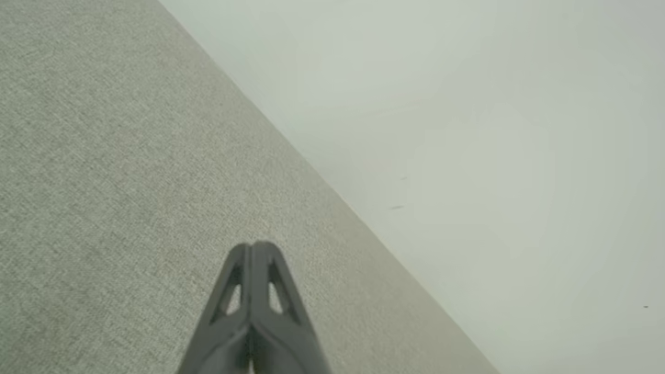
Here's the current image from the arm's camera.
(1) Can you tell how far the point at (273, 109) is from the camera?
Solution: ~59.3 centimetres
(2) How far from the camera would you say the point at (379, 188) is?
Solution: ~64.4 centimetres
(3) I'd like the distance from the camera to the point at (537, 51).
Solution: ~57.3 centimetres
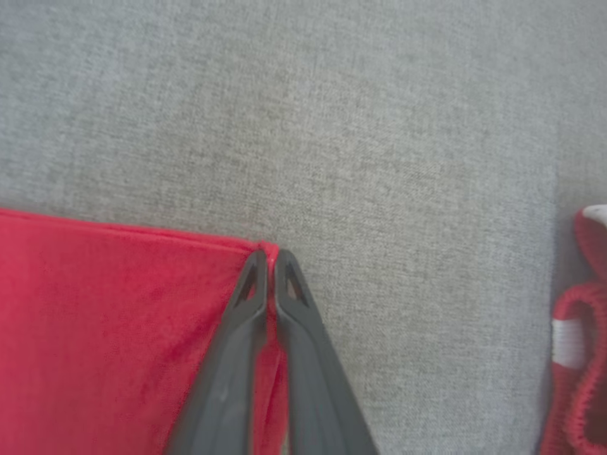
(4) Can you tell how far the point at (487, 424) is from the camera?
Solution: ~11.4 centimetres
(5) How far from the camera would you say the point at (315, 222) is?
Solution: ~10.3 centimetres
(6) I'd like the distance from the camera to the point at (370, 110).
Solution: ~11.5 centimetres
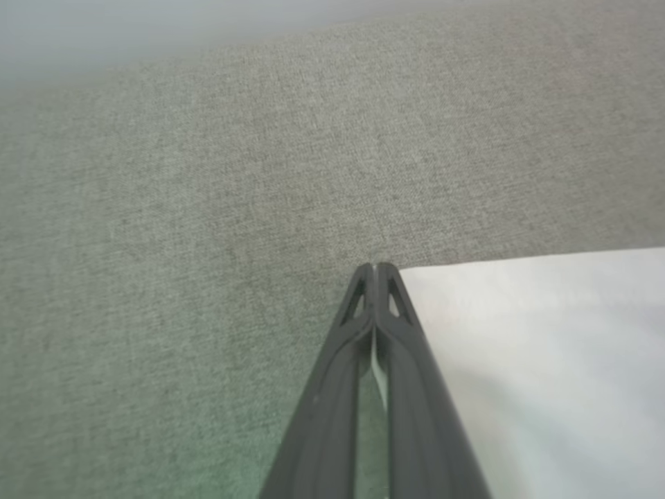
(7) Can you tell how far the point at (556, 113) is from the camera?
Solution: ~12.7 centimetres
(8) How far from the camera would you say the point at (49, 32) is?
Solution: ~24.2 centimetres
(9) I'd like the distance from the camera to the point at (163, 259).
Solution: ~11.1 centimetres
